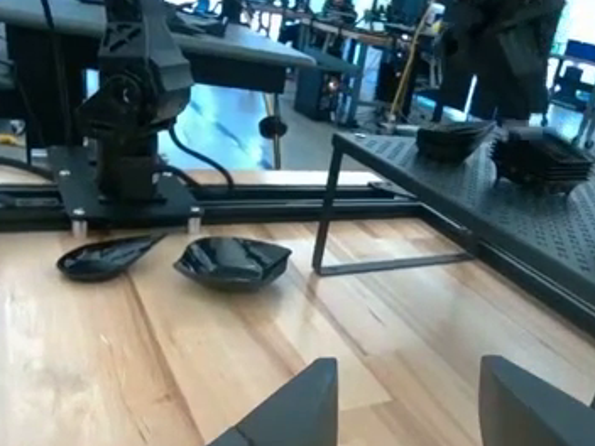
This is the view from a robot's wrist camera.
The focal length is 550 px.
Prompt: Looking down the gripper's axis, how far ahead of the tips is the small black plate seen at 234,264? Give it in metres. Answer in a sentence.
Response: Along where the gripper points, the separation between its tips and the small black plate seen at 234,264 is 0.354 m.

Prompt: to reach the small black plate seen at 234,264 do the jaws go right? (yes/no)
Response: no

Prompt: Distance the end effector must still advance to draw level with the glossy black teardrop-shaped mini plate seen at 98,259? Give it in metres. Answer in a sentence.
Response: The gripper's remaining advance to be level with the glossy black teardrop-shaped mini plate seen at 98,259 is 0.343 m.

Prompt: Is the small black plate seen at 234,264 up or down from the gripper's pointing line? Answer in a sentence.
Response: In the gripper's frame, pointing straight at the small black plate seen at 234,264 requires the gripper to move down.

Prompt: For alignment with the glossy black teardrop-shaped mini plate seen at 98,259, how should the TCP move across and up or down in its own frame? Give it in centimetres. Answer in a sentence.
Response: In the end effector's frame, pointing the fingers straight at the glossy black teardrop-shaped mini plate seen at 98,259 calls for a shift of 23.2 cm to the left and 8.4 cm down.

